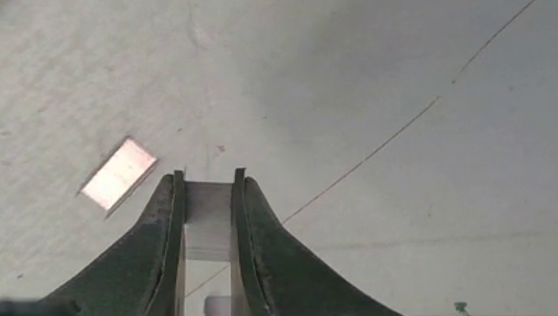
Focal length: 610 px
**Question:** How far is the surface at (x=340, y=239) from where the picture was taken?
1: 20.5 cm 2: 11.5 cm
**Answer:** 1

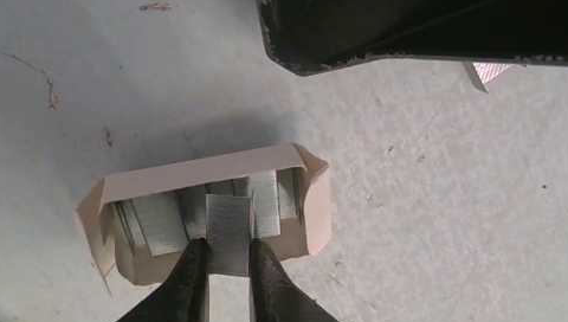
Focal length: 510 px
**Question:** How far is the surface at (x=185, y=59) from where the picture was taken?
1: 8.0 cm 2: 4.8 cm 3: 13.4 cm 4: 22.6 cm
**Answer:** 3

